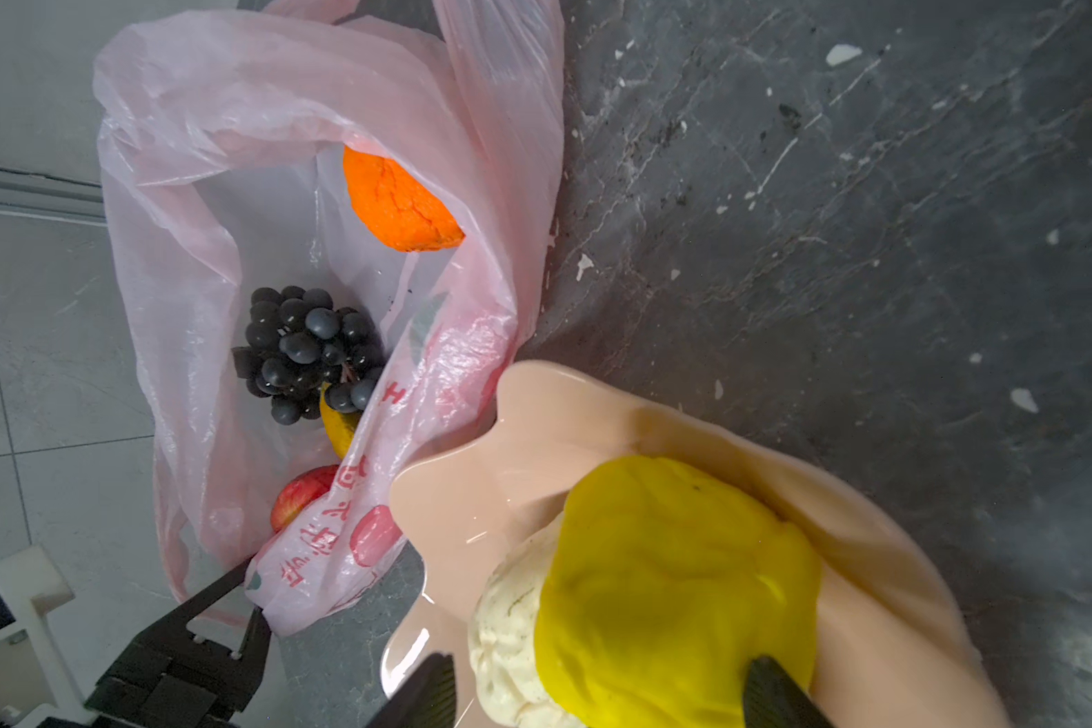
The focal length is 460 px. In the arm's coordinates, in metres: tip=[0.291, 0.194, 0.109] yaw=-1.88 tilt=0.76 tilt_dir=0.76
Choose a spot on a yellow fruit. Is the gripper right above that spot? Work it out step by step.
Yellow fruit: pixel (670, 592)
Going straight down, the gripper lands at: (629, 647)
Error right in the picture: about 0.003 m
Error up in the picture: about 0.009 m
Picture right, in the arm's axes = (cos(yaw), sin(yaw)) = (cos(-1.88), sin(-1.88)) = (-0.304, -0.953)
Picture up, in the arm's axes = (-sin(yaw), cos(yaw)) = (0.953, -0.304)
Move = error right * picture right + error up * picture up = 0.003 * (-0.304, -0.953) + 0.009 * (0.953, -0.304) = (0.008, -0.006) m
Target = tip + move = (0.291, 0.194) + (0.008, -0.006) = (0.299, 0.188) m
Distance to move = sqrt(0.008^2 + (-0.006)^2) = 0.010 m
Lined up (within 0.02 m)? 0.010 < 0.02, so yes
